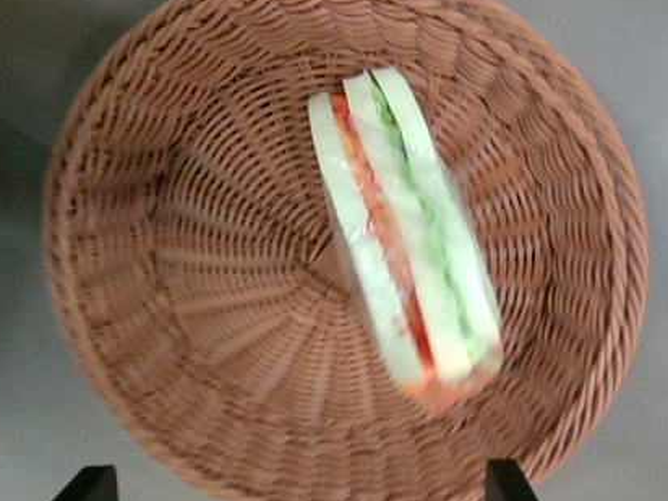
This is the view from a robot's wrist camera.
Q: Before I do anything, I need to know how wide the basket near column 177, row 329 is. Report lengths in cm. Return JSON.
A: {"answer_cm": 28.8}
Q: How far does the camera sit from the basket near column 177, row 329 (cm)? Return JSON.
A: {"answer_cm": 36.7}
